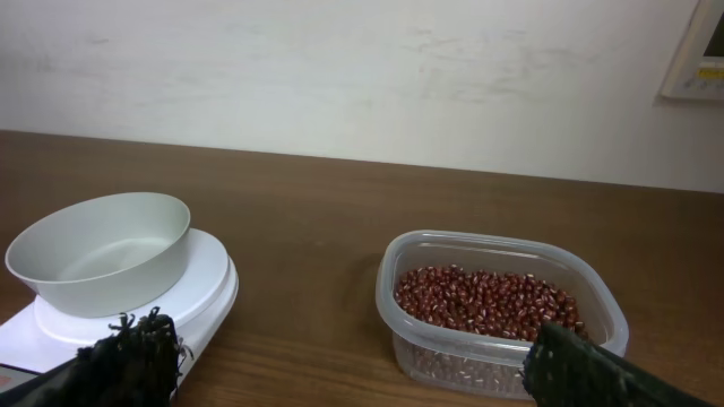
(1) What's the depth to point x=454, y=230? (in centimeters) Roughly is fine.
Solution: Approximately 46 cm.
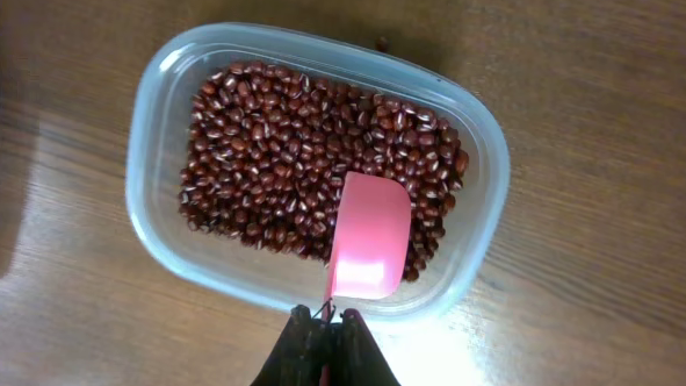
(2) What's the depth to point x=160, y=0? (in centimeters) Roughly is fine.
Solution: Approximately 21 cm.
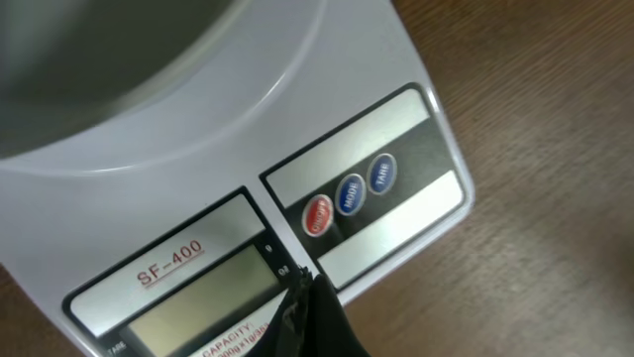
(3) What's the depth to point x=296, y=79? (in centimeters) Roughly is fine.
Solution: Approximately 11 cm.
